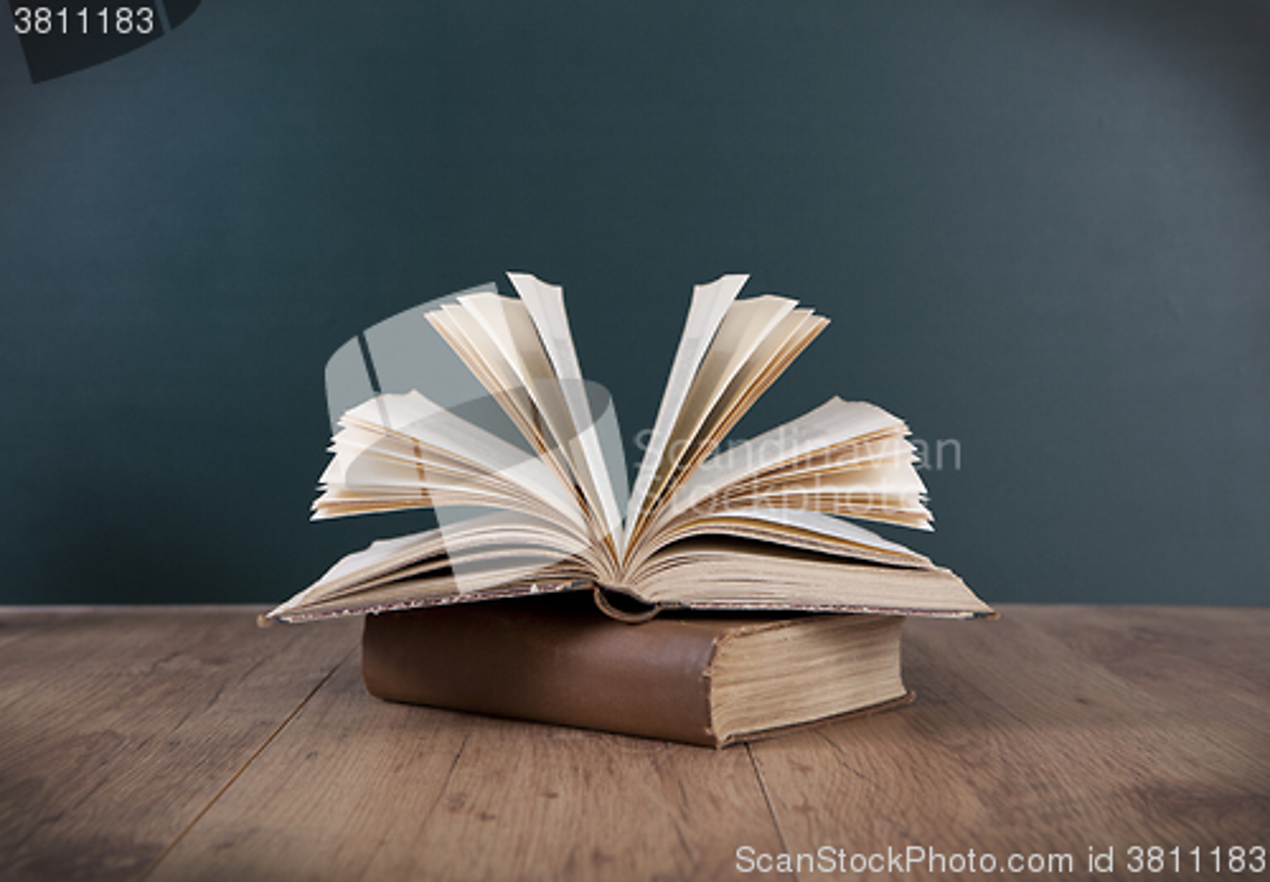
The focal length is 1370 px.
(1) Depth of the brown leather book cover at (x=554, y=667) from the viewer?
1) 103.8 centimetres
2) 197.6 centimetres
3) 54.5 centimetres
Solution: 3) 54.5 centimetres
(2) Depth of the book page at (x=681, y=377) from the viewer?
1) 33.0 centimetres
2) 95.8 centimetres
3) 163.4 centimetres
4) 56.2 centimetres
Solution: 4) 56.2 centimetres
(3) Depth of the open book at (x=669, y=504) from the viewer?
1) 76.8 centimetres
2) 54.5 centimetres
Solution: 2) 54.5 centimetres
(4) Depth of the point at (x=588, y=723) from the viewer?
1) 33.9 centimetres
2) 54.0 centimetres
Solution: 2) 54.0 centimetres
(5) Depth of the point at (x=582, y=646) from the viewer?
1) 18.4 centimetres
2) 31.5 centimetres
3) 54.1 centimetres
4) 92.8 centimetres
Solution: 3) 54.1 centimetres
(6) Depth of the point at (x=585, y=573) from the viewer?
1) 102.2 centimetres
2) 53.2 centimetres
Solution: 2) 53.2 centimetres
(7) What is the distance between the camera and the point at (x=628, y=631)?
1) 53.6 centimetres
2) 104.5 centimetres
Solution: 1) 53.6 centimetres
